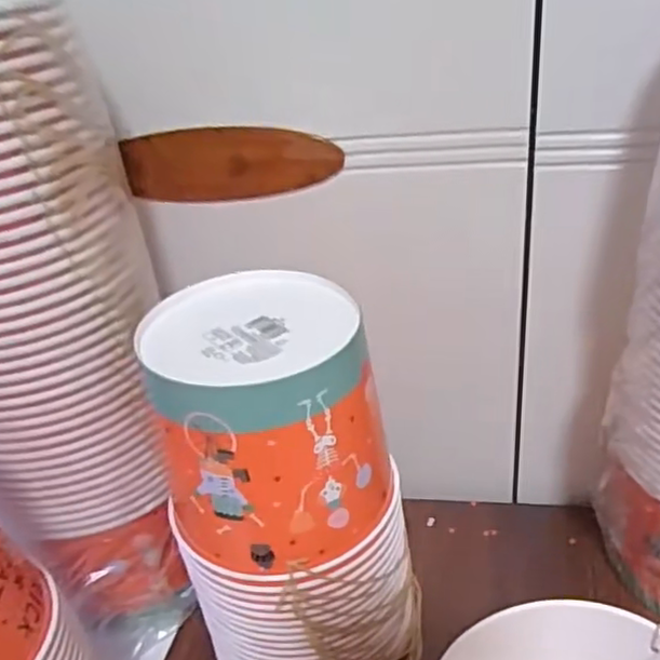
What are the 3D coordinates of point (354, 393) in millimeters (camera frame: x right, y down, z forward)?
(16, 41, 410)

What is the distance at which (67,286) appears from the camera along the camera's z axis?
0.452 meters

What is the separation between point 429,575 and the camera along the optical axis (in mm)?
578

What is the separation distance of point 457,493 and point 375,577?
24.3 cm

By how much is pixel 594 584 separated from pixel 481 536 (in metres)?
0.117

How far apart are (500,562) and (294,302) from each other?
1.022 ft

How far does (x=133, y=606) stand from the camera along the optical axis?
0.549 m

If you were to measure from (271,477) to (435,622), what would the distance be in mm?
242

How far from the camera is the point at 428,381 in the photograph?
65.2cm

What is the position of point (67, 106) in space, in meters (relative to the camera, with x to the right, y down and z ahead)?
(-0.141, -0.115, 0.443)

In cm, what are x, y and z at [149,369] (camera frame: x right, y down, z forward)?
(-9.7, 2.7, 40.2)

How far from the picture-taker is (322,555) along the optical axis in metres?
0.420

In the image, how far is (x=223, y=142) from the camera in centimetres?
56.4

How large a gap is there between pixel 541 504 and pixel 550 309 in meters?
0.215

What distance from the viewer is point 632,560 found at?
1.695 feet

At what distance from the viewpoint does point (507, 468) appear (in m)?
0.667

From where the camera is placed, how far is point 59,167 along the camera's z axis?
43.8 centimetres
